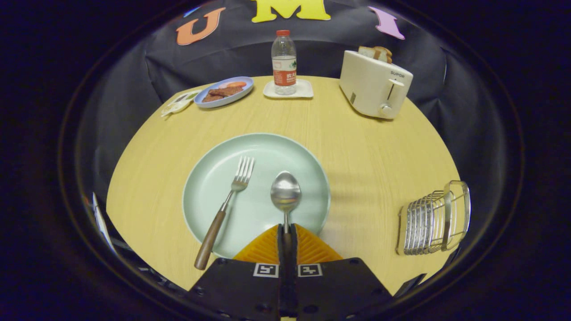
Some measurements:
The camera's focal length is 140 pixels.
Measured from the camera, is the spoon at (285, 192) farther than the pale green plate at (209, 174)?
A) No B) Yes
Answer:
A) No
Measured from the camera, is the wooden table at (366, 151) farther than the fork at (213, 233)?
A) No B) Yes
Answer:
B) Yes
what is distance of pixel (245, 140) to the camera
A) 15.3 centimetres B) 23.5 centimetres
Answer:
B) 23.5 centimetres
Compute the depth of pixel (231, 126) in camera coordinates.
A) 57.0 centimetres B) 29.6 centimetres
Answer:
B) 29.6 centimetres
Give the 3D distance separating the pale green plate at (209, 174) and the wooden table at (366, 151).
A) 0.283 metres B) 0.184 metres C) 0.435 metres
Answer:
A) 0.283 metres
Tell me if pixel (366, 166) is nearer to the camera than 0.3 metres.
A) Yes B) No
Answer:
A) Yes
